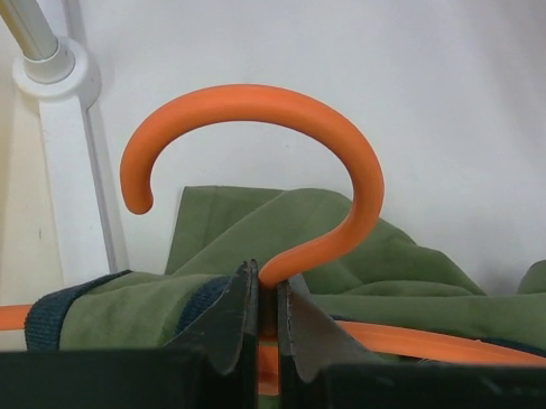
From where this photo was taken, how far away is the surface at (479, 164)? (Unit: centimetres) 34.5 cm.
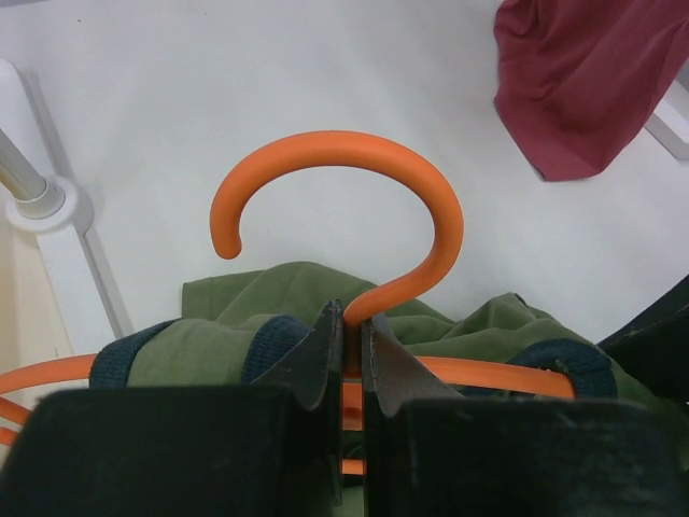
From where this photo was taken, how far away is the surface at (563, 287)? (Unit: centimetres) 38.8 cm.
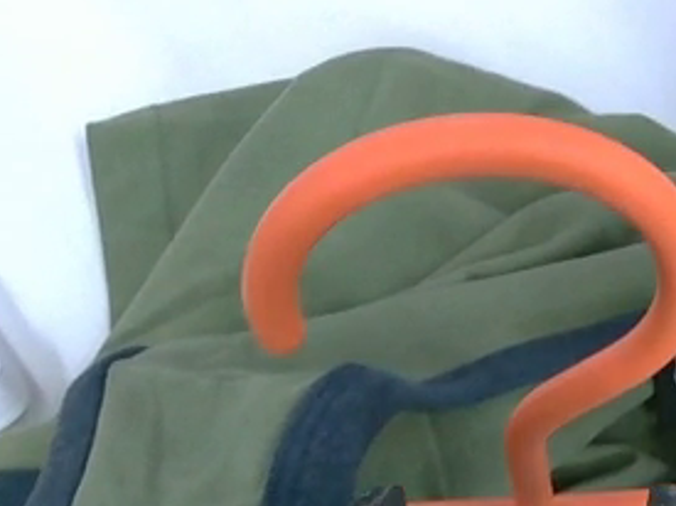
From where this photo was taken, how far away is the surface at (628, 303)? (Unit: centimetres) 26.0 cm.
